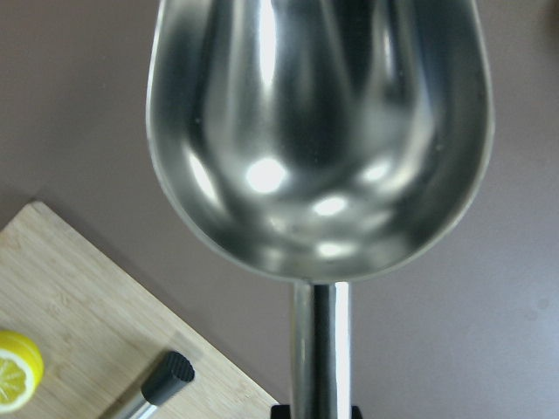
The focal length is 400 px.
At what distance from the camera does the spot at (389, 102) appear in centimeters? No need to be exact.
13 cm

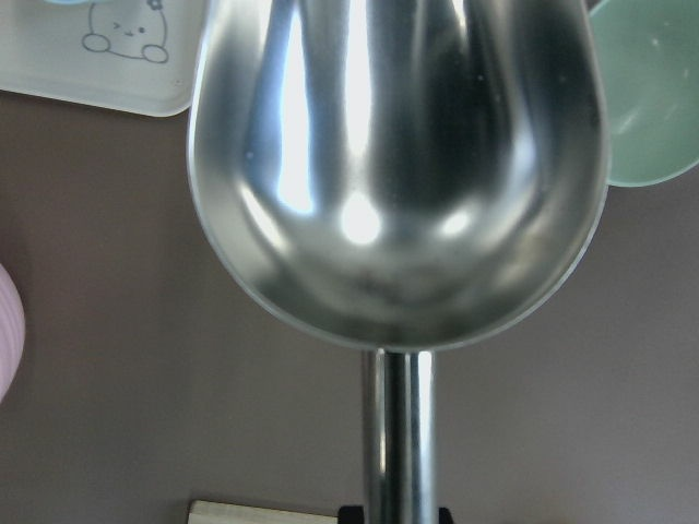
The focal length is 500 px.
At what distance from the camera does the spot at (555, 45) appear in centimeters? No need to be exact.
14 cm

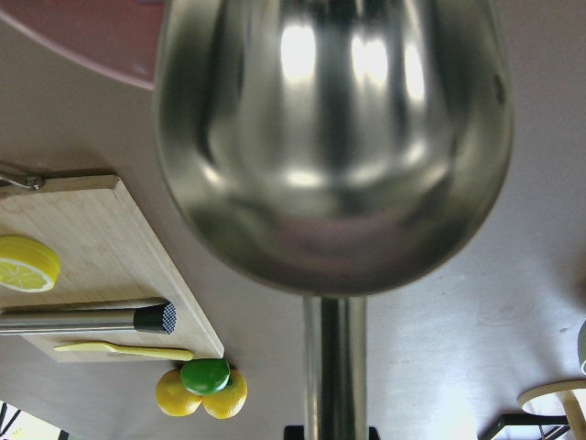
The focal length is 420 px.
At what distance from the camera does the spot at (276, 327) appear in centimeters? No need to be exact.
53 cm

